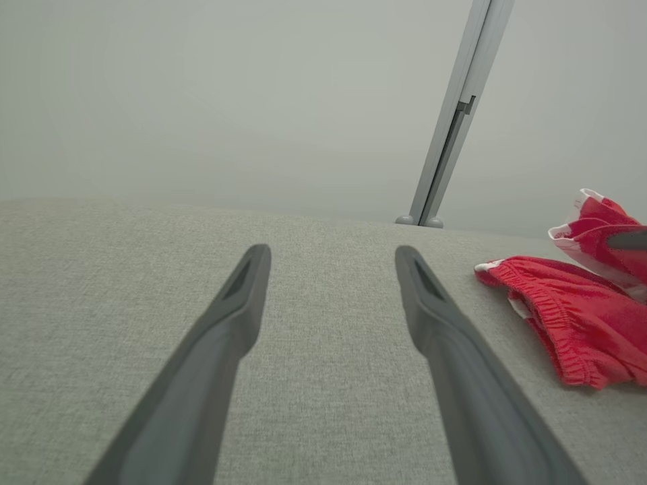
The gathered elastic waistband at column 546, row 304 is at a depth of 230 mm.
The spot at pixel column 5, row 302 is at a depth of 236 mm.
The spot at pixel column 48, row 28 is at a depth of 523 mm.
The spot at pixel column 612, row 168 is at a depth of 669 mm.
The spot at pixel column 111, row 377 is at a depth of 196 mm.
